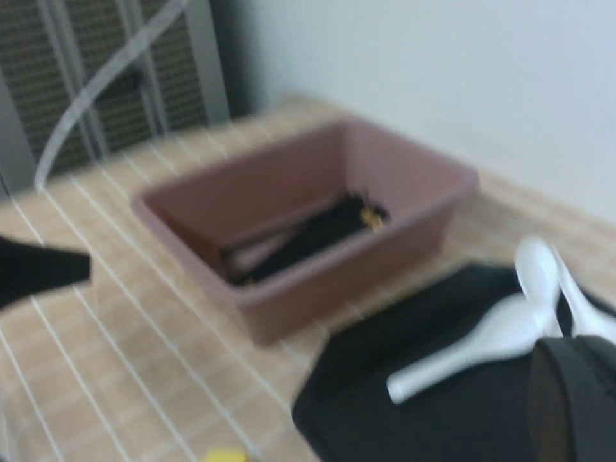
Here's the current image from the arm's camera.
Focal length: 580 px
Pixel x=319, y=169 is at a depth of 27.6 in.
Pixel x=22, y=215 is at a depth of 29.8 in.
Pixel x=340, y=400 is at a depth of 18.1 in.
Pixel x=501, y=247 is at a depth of 23.8 in.
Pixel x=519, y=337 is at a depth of 19.2 in.
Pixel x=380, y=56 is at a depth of 32.7 in.
